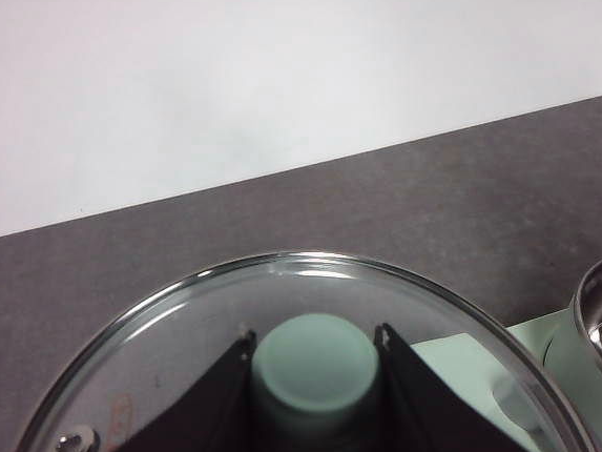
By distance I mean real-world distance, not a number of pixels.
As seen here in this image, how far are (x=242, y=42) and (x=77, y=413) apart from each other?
518mm

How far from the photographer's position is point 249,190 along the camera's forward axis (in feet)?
2.25

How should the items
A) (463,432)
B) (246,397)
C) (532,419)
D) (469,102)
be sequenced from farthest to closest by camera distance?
1. (469,102)
2. (532,419)
3. (246,397)
4. (463,432)

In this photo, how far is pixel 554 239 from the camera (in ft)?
1.90

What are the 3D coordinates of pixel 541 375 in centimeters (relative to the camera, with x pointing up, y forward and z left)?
(-4.7, 14.9, -7.6)

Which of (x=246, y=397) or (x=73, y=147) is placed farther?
(x=73, y=147)

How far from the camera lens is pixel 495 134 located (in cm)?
74.6

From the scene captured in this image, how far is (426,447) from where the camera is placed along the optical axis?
77 mm

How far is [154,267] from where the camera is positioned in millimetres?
590

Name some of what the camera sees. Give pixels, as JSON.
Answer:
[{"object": "glass lid", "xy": [163, 345]}]

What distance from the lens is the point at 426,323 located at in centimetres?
16.7

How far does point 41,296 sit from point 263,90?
14.44 inches

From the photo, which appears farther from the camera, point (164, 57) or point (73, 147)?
point (73, 147)

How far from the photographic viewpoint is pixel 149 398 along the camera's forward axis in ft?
0.51

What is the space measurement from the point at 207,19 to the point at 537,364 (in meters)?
0.53

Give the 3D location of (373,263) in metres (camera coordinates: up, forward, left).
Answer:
(-0.014, 0.182, -0.028)

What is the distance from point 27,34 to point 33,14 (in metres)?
0.02

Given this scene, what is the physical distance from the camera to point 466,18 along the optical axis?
0.65 metres
